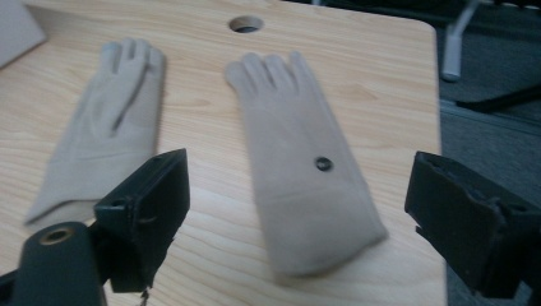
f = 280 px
1. I need to know if pixel x=47, y=43 is closer than 70cm to the camera. (Y/N)
Y.
2. I need to know if pixel x=244, y=200 is closer than 40cm to the camera. (Y/N)
Y.
3. I need to know if pixel x=466, y=116 is closer than 79cm to the camera. (Y/N)
N.
4. I need to know if pixel x=323, y=198 is closer than 30cm to the camera. (Y/N)
Y.
